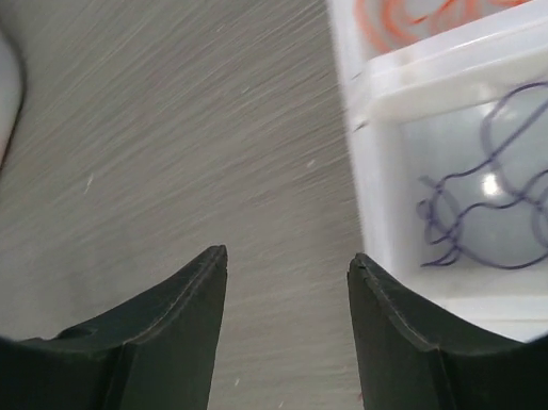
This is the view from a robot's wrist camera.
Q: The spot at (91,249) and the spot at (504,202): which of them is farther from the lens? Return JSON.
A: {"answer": "spot at (91,249)"}
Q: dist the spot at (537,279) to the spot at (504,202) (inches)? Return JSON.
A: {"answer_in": 2.2}
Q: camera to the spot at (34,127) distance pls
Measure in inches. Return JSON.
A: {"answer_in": 22.7}
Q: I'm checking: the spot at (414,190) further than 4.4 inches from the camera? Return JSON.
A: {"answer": true}
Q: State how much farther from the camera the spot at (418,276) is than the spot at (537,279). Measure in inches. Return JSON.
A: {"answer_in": 2.0}
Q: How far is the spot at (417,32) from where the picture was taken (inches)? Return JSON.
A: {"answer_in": 10.4}
